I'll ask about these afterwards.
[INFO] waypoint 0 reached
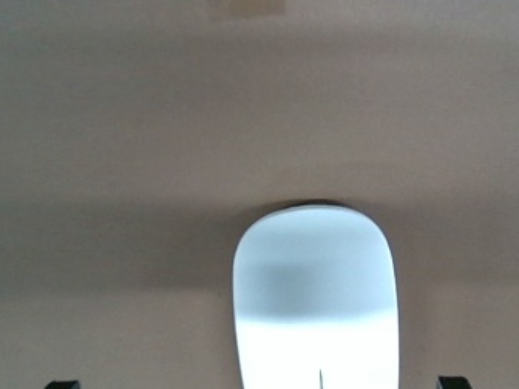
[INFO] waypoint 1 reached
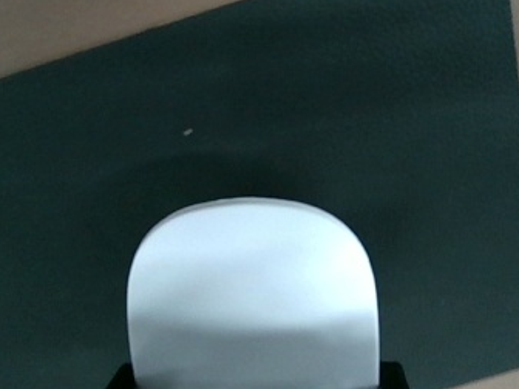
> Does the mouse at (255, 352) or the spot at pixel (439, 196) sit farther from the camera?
Probably the spot at pixel (439, 196).
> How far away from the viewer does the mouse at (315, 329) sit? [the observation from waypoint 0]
That's 8.5 inches.
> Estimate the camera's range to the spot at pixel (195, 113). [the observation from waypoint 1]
I'd estimate 6.3 inches.
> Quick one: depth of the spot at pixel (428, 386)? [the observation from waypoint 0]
It's 9.8 inches away.
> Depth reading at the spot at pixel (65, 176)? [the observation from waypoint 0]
8.4 inches or so.
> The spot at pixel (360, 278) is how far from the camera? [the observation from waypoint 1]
Maybe 5.4 inches.
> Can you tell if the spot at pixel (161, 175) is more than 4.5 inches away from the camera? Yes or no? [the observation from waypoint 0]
yes
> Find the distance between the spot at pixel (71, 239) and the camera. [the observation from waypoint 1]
The depth is 7.1 inches.
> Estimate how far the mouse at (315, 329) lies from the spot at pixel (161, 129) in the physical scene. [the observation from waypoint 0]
Estimated: 3.5 inches.
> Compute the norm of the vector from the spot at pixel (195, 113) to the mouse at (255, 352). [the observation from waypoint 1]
Around 2.5 inches.
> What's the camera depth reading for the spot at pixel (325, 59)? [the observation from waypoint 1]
6.1 inches, roughly.
